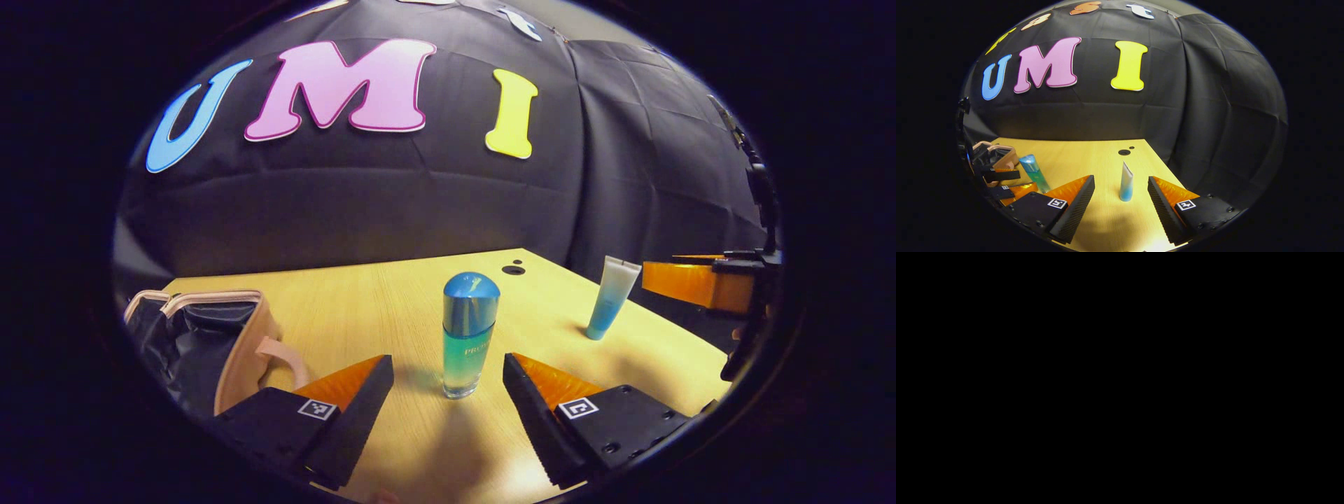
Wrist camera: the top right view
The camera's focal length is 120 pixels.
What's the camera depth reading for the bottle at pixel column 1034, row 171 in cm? The bottle at pixel column 1034, row 171 has a depth from the camera of 17.1 centimetres.
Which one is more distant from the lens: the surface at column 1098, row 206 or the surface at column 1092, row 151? Seen from the camera, of the surface at column 1098, row 206 and the surface at column 1092, row 151 the further one is the surface at column 1092, row 151.
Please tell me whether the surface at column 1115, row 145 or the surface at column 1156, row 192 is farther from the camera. Between the surface at column 1115, row 145 and the surface at column 1156, row 192, the more distant from the lens is the surface at column 1115, row 145.
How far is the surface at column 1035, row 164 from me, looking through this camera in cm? Seen from the camera, the surface at column 1035, row 164 lies at a depth of 17.3 centimetres.
